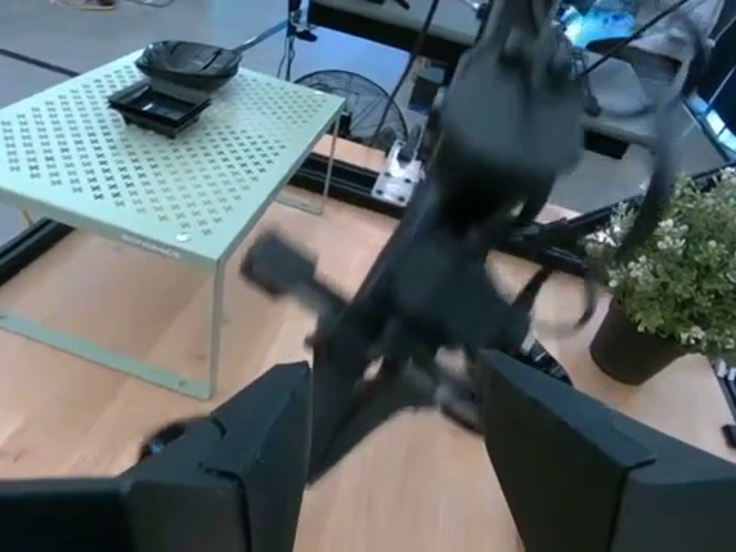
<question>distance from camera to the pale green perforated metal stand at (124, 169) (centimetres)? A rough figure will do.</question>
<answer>36 centimetres</answer>
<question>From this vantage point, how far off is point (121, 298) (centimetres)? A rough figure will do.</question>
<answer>46 centimetres</answer>
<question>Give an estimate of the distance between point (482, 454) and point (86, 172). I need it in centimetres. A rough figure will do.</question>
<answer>38 centimetres</answer>
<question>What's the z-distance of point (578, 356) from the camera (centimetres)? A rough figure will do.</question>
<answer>54 centimetres</answer>
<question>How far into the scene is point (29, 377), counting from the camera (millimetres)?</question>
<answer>376 millimetres</answer>
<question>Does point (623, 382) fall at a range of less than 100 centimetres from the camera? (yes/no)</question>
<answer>yes</answer>
